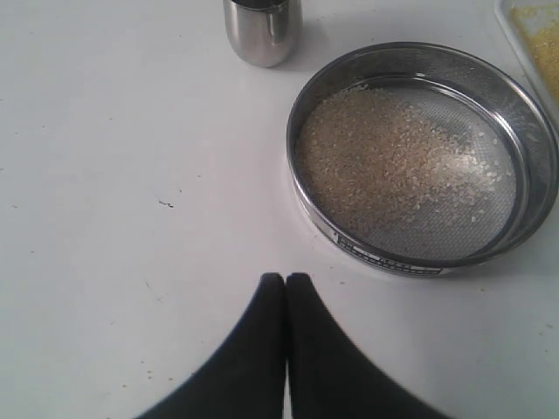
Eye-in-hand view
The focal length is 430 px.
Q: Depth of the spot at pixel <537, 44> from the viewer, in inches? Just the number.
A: 16.9
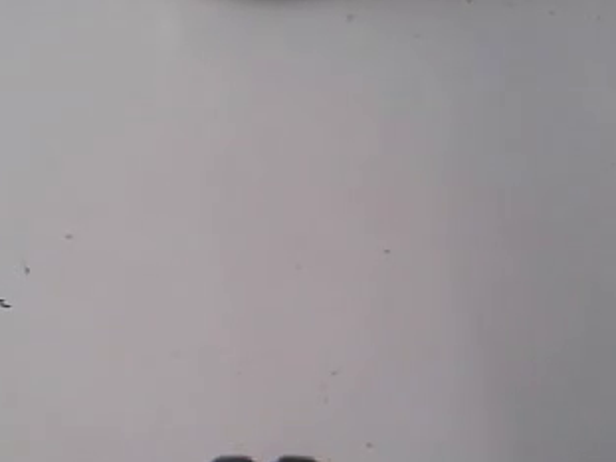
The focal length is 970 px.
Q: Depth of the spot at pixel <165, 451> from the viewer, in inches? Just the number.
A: 13.1
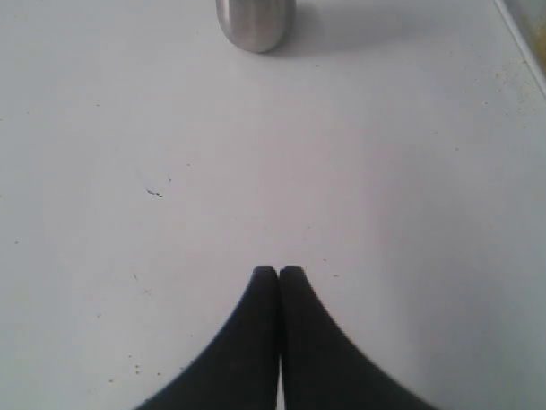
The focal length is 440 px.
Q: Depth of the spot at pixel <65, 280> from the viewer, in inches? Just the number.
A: 13.2
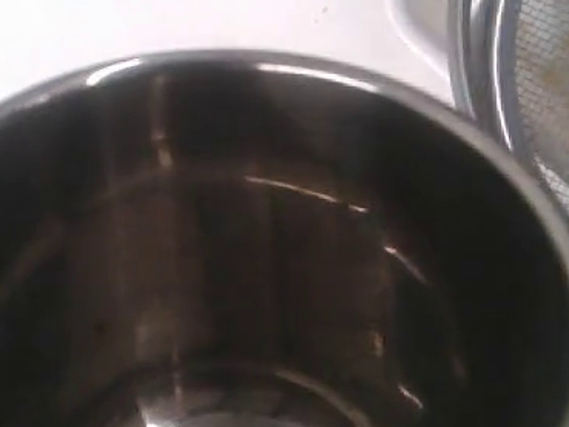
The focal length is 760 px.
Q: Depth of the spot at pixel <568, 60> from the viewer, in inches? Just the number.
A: 9.8
